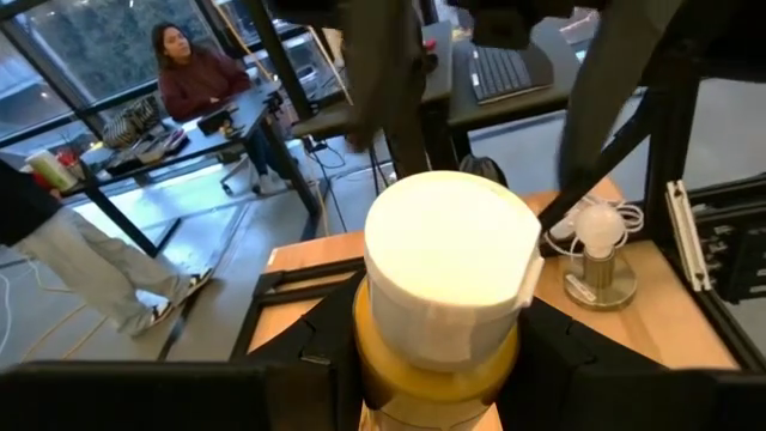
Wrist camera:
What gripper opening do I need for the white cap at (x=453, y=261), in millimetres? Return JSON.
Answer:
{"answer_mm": 26}
